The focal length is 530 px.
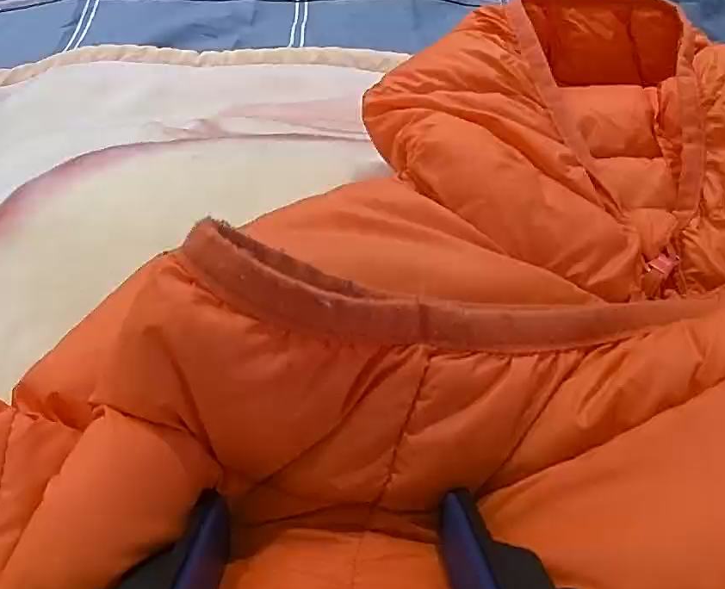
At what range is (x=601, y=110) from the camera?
0.718ft

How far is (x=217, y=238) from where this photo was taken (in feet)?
0.307

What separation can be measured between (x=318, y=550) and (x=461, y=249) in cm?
8.7

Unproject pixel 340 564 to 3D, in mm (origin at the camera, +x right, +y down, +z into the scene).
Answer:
(-4, 55, 99)

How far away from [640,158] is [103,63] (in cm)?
50.2

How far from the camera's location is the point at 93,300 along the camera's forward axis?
169mm

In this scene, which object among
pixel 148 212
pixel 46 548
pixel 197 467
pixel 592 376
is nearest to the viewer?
pixel 46 548

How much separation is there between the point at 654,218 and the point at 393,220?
0.117 meters

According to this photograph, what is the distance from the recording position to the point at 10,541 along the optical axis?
8.0cm

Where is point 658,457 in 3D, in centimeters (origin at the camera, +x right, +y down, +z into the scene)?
(6.7, 3.4, 10.3)

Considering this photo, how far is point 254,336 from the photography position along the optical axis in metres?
0.093

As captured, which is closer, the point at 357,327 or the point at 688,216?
the point at 357,327

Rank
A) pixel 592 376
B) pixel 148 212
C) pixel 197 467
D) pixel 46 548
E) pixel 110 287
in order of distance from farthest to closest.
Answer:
pixel 148 212, pixel 110 287, pixel 592 376, pixel 197 467, pixel 46 548

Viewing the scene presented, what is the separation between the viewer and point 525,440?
4.43 inches

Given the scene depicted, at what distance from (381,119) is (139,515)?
17.3 centimetres

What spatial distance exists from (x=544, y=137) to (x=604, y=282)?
6.5cm

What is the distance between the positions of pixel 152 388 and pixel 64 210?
0.159 metres

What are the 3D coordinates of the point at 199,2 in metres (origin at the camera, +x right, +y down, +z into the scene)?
(-0.223, -0.428, 0.660)

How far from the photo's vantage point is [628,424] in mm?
114

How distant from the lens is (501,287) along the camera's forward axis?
0.456ft

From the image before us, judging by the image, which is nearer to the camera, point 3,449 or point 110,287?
point 3,449

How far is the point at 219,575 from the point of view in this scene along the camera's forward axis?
3.58 inches

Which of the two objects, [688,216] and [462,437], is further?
[688,216]
